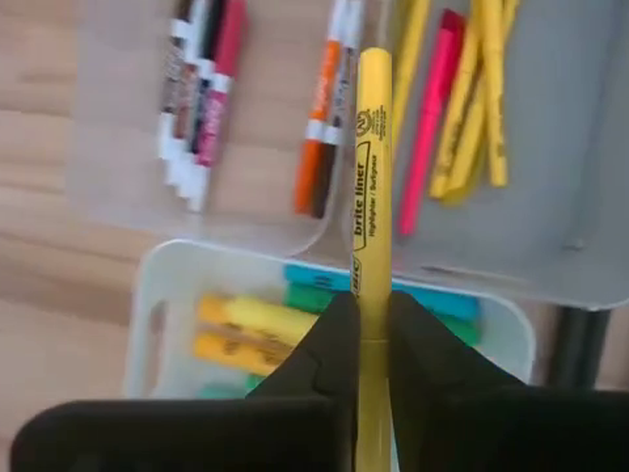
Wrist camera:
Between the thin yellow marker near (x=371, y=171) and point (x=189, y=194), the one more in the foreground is the thin yellow marker near (x=371, y=171).
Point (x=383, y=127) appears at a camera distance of 4.2 in.
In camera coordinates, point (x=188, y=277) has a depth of 10.4 in.
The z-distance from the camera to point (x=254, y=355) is 10.6 in.
